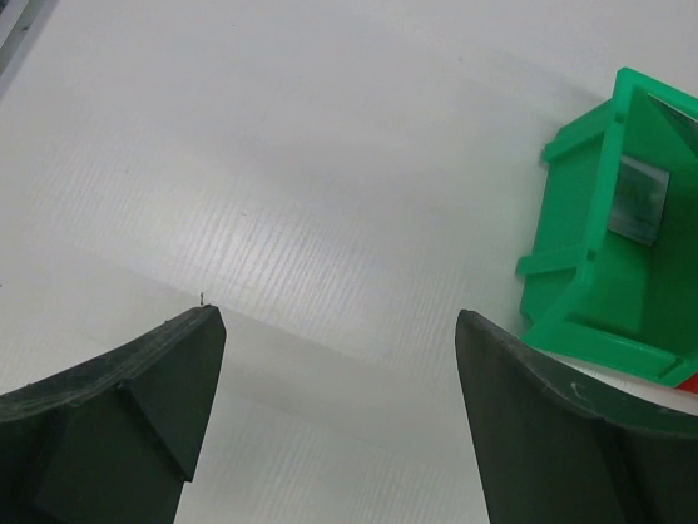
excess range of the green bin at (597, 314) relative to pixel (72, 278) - 0.06 metres
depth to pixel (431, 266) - 0.34 metres
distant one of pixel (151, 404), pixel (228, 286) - pixel (228, 286)
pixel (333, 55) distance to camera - 0.35 metres
